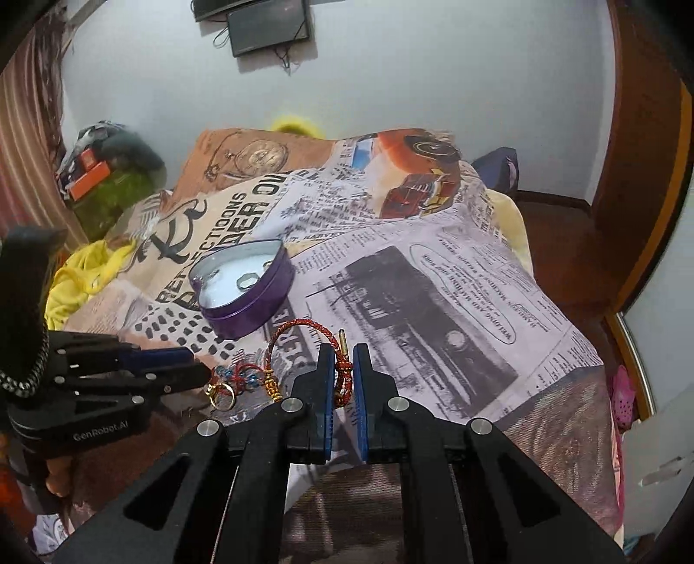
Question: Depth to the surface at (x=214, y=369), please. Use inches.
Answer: 7.2 in.

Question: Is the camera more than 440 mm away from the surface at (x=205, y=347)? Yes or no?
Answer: No.

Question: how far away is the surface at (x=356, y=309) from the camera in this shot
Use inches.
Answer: 8.1 in.

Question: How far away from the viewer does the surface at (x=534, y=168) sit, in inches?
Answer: 48.3 in.

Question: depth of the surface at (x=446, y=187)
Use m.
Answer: 0.396 m.

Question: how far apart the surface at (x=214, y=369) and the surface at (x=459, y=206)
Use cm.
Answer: 35.4 cm.

